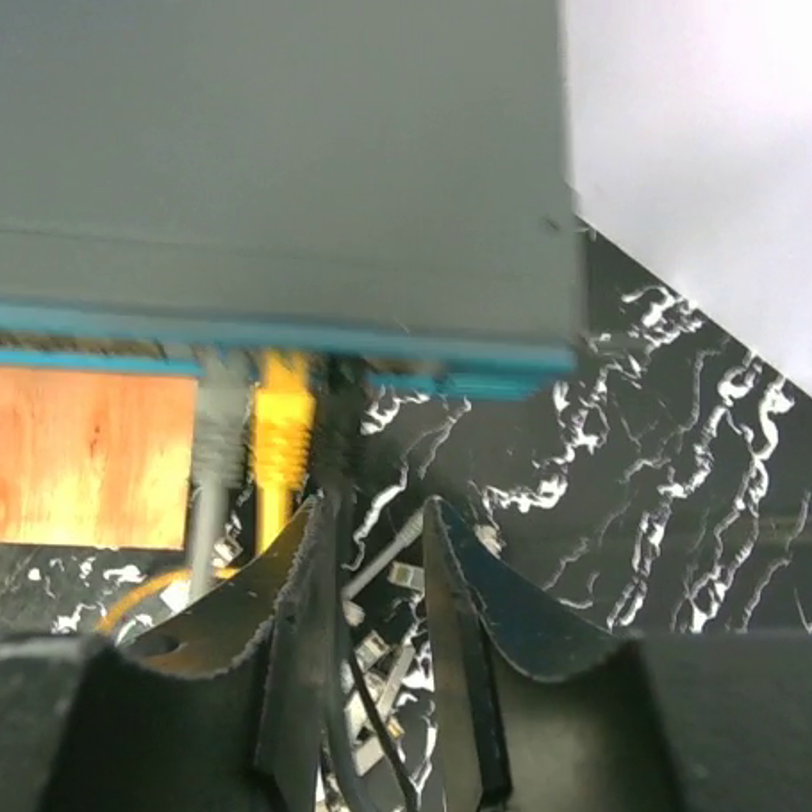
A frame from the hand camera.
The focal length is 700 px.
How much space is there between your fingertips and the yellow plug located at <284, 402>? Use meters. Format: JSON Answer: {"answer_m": 0.035}
